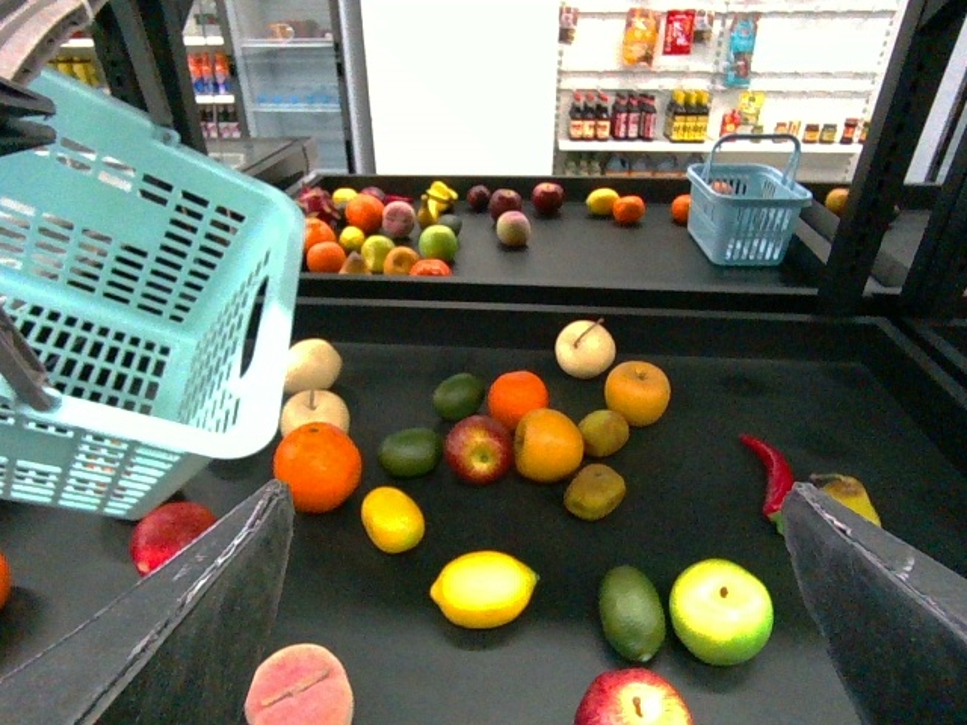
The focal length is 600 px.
The distance from the camera to the red chili at (771, 473) comes out to 728 mm.
Out of the avocado at (630, 612) and the small yellow fruit at (395, 518), the one further from the camera is the small yellow fruit.
The camera is separated from the orange at (319, 467) by 646 mm.
Looking through the camera, the green apple at (721, 612) is about 508 mm away.
The depth of the yellow lemon at (484, 591) is 532 mm.
